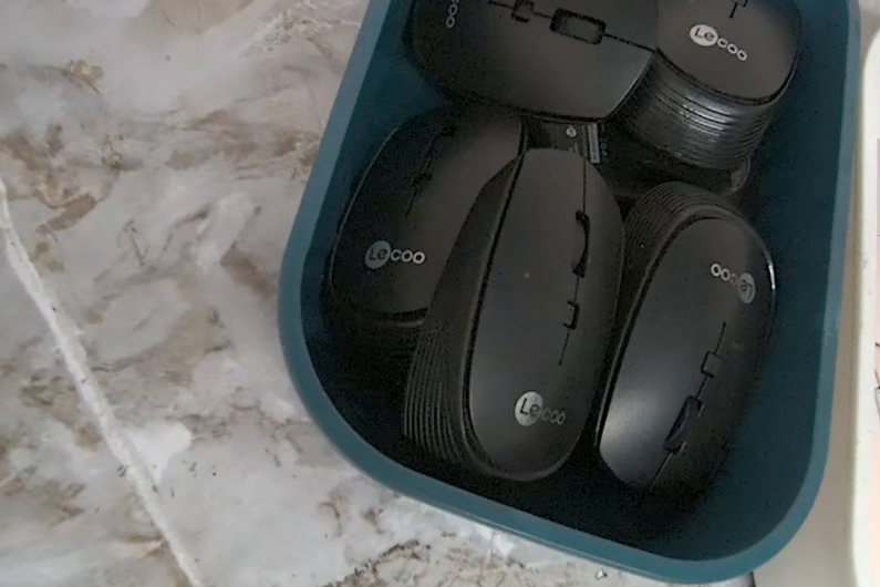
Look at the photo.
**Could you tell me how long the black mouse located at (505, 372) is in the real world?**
0.088 m

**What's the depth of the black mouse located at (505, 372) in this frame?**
0.196 m

